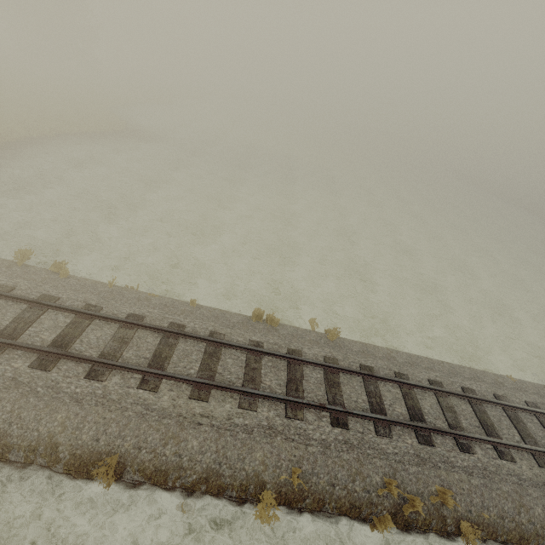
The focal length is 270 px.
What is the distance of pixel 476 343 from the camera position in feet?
50.5

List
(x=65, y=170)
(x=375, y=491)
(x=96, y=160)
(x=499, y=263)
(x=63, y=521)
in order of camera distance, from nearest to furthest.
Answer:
(x=63, y=521)
(x=375, y=491)
(x=65, y=170)
(x=96, y=160)
(x=499, y=263)

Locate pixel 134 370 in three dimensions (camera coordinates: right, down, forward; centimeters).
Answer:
(-392, 278, 777)

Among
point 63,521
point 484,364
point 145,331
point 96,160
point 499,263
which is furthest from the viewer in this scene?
point 499,263

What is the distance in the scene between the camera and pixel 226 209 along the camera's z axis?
20.4m

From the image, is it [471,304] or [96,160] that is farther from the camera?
[96,160]

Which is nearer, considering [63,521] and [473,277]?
[63,521]

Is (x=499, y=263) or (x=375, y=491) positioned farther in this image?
(x=499, y=263)

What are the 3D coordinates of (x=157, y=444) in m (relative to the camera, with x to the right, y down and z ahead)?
(-2.85, 4.26, 6.77)

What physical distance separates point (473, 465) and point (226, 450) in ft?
24.7

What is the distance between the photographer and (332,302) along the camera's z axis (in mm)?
14953

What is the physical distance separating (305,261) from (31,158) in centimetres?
1936

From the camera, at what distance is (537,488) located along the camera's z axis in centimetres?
833

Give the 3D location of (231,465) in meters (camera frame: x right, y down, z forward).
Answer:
(-1.04, 4.86, 6.86)

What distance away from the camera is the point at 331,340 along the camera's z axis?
11.0 meters

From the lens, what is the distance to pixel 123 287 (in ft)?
35.4

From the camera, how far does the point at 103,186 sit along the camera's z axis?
59.0 ft

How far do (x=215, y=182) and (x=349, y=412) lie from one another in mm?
20796
